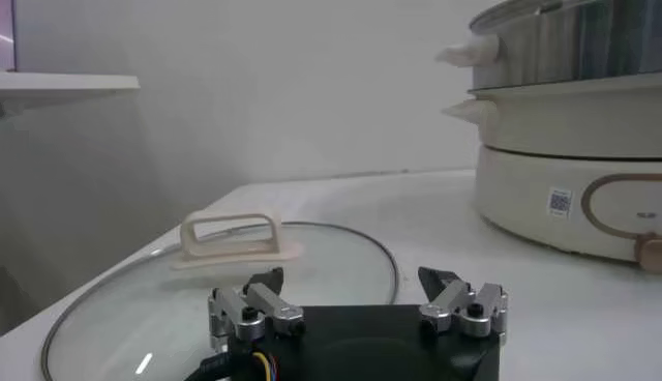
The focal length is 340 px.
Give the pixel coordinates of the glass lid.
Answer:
(331, 248)

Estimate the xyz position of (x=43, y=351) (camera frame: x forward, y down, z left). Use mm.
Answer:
(234, 109, 202)

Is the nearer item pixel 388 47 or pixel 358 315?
pixel 358 315

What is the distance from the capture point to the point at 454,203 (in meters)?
0.474

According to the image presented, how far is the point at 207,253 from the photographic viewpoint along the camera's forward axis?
29.6 centimetres

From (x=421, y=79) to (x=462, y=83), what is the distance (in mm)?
77

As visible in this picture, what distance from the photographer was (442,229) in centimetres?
39.3

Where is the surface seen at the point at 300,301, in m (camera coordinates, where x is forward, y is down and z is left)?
(0.277, 0.088, 0.028)

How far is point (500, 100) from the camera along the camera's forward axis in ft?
1.045

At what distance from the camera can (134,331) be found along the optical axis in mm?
252

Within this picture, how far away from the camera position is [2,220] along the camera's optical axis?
2.767ft

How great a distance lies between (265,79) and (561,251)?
1.885ft

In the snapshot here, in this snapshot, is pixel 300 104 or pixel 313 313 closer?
pixel 313 313

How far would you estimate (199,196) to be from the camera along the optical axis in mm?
764

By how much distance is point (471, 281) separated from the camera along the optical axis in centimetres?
28.8

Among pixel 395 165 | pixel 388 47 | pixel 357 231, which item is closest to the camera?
pixel 357 231

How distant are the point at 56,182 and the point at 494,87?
94.2cm

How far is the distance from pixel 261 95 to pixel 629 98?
0.586 meters
